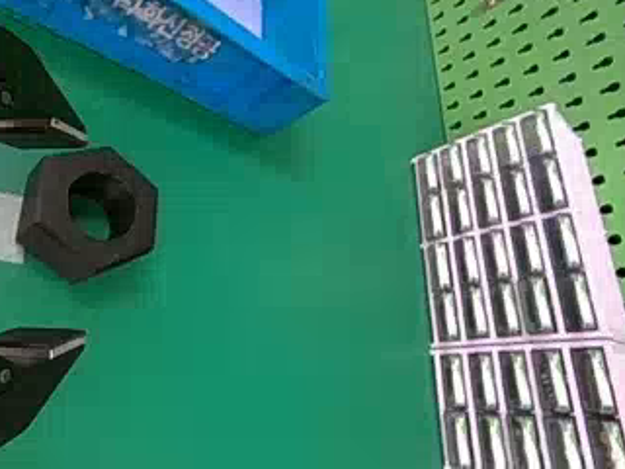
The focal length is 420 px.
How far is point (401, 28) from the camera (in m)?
0.870
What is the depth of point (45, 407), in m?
0.285
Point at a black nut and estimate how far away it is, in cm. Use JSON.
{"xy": [88, 172], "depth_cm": 30.1}
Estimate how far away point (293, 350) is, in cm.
45.4
